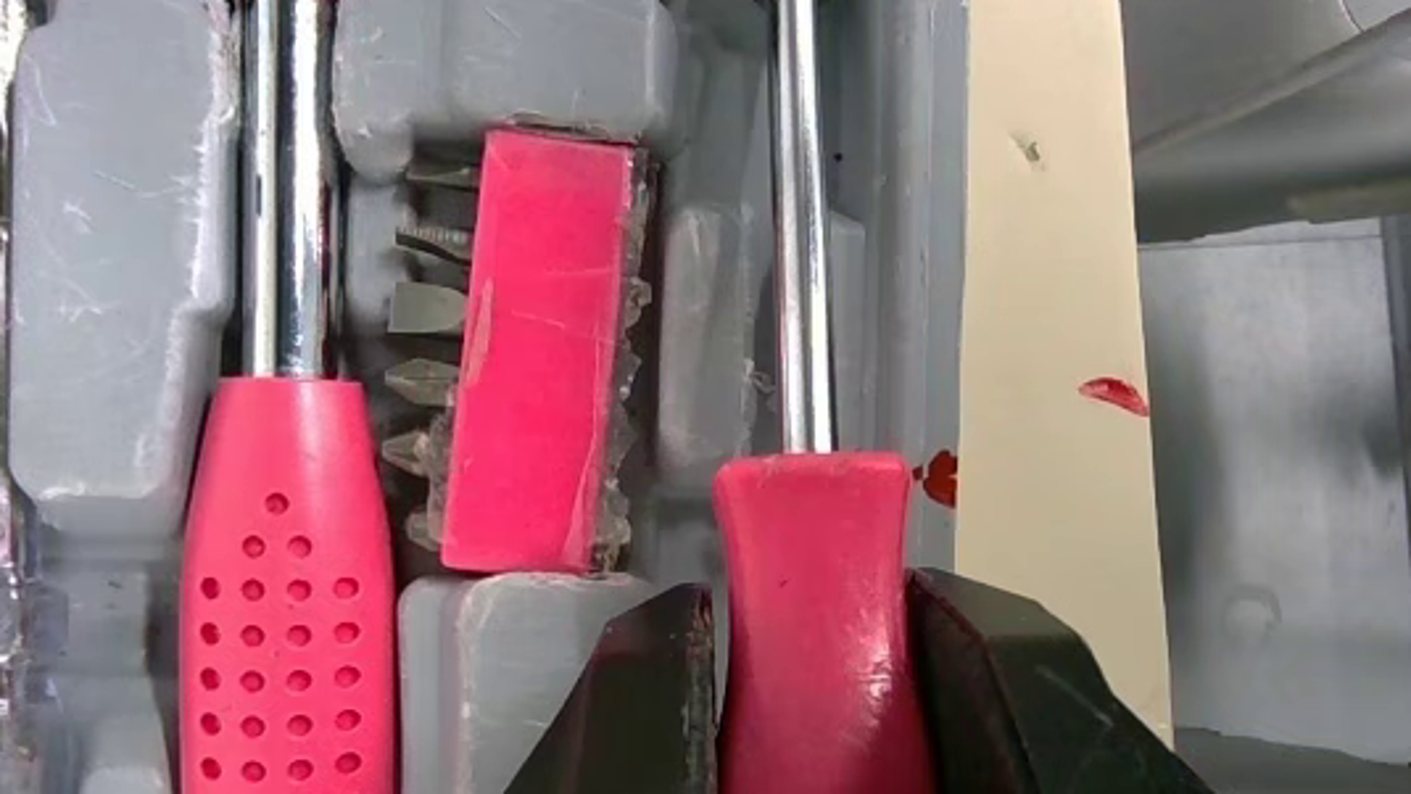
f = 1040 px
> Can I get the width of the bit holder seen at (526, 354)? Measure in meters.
Best guess: 0.016 meters.
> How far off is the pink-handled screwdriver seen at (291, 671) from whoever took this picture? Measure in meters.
Roughly 0.101 meters from the viewpoint.
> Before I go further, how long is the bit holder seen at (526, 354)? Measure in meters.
Roughly 0.045 meters at its longest.
